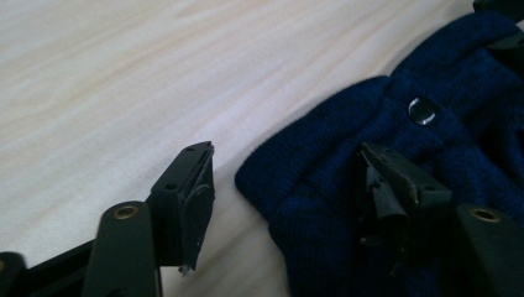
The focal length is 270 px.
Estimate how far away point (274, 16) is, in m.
0.147
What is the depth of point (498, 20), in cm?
11.8
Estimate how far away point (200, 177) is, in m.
0.082
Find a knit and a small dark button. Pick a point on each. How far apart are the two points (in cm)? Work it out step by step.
Knit: at (321, 180), depth ≈ 9.2 cm
Small dark button: at (424, 111), depth ≈ 10.2 cm
Offset in the image plane ≈ 4.8 cm
Depth offset = 10.2 - 9.2 = 1.0 cm
Straight-line distance = √(offset in the image plane² + depth offset²) = √(4.8² + 1.0²) = 4.9 cm
